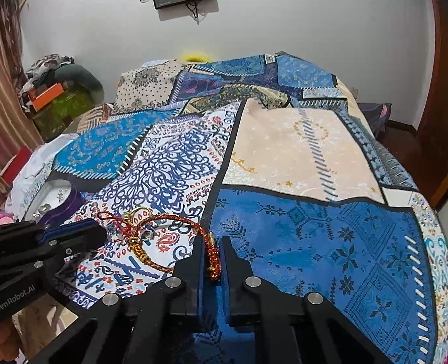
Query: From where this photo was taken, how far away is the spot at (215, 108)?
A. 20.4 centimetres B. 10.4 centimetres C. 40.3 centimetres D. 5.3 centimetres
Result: C
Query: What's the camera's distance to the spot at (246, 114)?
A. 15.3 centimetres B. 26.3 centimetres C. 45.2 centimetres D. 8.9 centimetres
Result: B
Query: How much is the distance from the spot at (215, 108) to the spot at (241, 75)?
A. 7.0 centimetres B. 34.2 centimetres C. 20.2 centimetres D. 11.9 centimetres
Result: B
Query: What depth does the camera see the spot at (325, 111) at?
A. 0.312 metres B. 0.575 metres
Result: A
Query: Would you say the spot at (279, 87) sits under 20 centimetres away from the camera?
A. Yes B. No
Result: B
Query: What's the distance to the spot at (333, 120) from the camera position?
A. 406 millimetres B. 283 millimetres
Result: B
